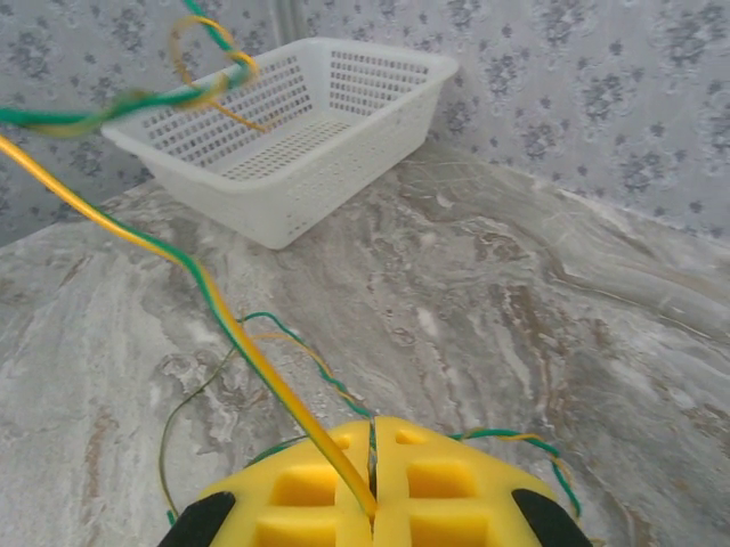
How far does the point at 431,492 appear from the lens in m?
0.073

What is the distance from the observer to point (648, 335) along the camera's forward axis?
0.347 meters

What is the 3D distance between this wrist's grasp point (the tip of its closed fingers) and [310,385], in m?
0.253

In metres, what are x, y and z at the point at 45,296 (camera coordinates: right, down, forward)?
(-0.318, 0.023, 0.436)

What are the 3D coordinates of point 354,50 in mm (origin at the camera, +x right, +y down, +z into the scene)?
(-17, -310, 615)

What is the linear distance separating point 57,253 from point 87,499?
1.006 feet

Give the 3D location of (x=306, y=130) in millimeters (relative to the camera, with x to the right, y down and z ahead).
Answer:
(-88, -209, 647)

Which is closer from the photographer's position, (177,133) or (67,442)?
(67,442)

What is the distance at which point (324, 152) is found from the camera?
38.9 cm

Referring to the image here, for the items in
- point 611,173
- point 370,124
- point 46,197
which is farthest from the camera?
point 46,197

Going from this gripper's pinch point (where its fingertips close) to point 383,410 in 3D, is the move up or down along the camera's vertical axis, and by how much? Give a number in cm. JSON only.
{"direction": "down", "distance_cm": 6.2}

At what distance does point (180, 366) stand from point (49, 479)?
0.359 ft

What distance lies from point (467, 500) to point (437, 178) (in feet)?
1.656

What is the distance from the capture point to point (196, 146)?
55.5cm

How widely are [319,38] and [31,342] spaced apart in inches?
20.66

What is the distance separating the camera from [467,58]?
1.734 feet

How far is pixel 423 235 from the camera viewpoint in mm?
461

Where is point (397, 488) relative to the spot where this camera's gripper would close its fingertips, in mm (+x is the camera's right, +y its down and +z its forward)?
(3, -4, -29)

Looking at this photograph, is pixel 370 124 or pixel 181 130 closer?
pixel 370 124

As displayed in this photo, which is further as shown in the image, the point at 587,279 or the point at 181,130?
the point at 181,130

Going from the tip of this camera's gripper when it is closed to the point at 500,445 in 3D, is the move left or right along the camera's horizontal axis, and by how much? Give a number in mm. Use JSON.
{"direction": "right", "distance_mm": 87}

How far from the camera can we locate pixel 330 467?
7.1 cm

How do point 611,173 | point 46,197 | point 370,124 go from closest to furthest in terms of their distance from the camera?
point 370,124 < point 611,173 < point 46,197

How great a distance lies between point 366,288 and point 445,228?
0.385 feet

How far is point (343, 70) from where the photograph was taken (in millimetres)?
637

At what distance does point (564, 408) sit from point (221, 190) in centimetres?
30.7

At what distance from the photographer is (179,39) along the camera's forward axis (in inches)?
23.80
